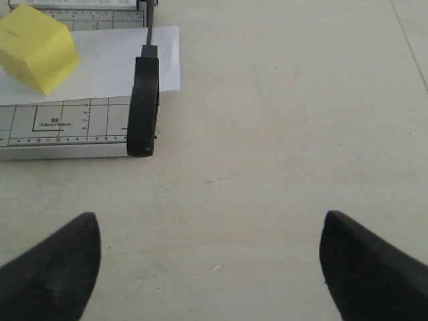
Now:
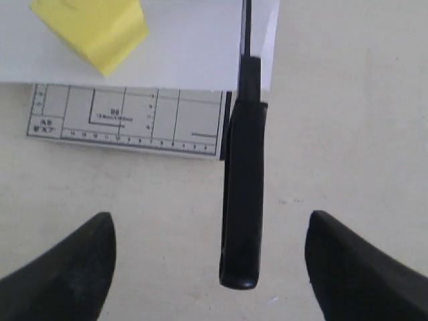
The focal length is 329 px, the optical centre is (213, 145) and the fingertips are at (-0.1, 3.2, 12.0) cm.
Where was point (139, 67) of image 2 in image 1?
[74, 86]
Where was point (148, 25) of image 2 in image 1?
[80, 54]
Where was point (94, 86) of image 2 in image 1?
[37, 103]
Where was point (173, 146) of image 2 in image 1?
[106, 139]
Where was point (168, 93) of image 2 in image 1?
[99, 101]
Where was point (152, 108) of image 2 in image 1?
[87, 113]
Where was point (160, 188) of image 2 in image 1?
[100, 186]
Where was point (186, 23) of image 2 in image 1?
[109, 53]
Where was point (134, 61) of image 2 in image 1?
[69, 82]
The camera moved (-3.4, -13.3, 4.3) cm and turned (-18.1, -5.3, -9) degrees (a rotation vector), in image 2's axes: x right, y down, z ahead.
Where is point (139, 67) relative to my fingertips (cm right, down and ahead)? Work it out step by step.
Same point in image 1: (74, 86)
Lens distortion: small
With the camera's turn undone = (74, 86) rotated by (18.1, 5.3, 9) degrees = (114, -49)
Disparity in y = -49 - 67 = -116 px
Pixels from centre = -49 - 145 = -194 px
Depth = (focal length * move down - pixels from centre * move ahead) / disparity = (329 * (-13.3) - (-194) * 4.3) / (-116) = (-4375.7 - (-834.2)) / (-116) = -3541.5 / (-116) = 30.5 cm
Right of the camera = (x - centre x) * depth / focal length = (139 - 213) * 30.5 / 329 = -6.9 cm
Down from the camera = (y - centre y) * depth / focal length = (67 - 145) * 30.5 / 329 = -7.2 cm
From the fingertips = (right, down, depth) - fingertips = (-6.9, -7.2, 30.5) - (-0.1, 3.2, 12.0) = (-6.8, -10.4, 18.5) cm
Is that point where the fingertips would close? no
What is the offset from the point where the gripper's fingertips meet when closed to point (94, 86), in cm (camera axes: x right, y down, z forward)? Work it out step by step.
Same point in image 1: (37, 103)
Lens distortion: small
With the camera's turn undone = (37, 103) rotated by (18.1, 5.3, 9) degrees = (76, -34)
Disparity in y = -34 - 86 = -120 px
Pixels from centre = -34 - 145 = -179 px
Depth = (focal length * move down - pixels from centre * move ahead) / disparity = (329 * (-13.3) - (-179) * 4.3) / (-120) = (-4375.7 - (-769.7)) / (-120) = -3606 / (-120) = 30.1 cm
Right of the camera = (x - centre x) * depth / focal length = (94 - 213) * 30.1 / 329 = -10.9 cm
Down from the camera = (y - centre y) * depth / focal length = (86 - 145) * 30.1 / 329 = -5.4 cm
From the fingertips = (right, down, depth) - fingertips = (-10.9, -5.4, 30.1) - (-0.1, 3.2, 12.0) = (-10.8, -8.6, 18.1) cm
Is that point where the fingertips would close? no
